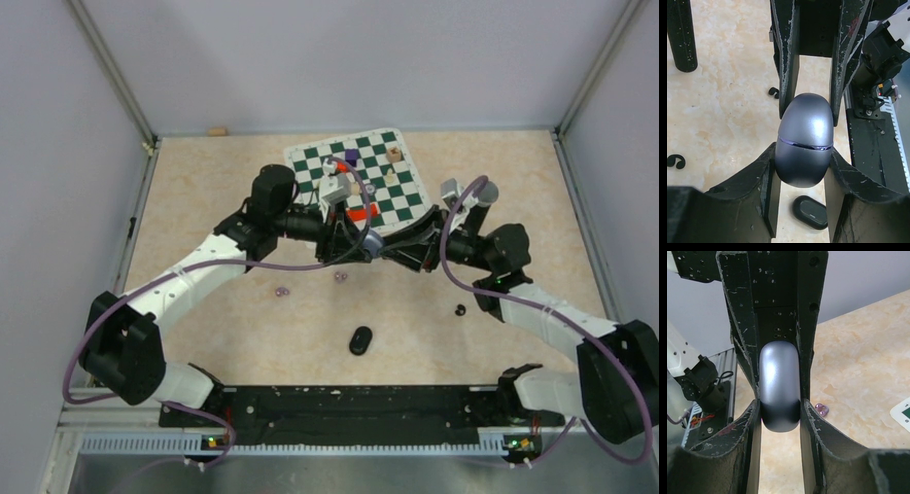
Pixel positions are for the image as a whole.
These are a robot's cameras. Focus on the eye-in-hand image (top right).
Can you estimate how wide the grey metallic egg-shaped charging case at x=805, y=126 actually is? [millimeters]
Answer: 25
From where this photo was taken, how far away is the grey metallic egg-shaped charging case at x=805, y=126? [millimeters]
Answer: 97
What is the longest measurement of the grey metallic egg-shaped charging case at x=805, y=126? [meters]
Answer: 0.048
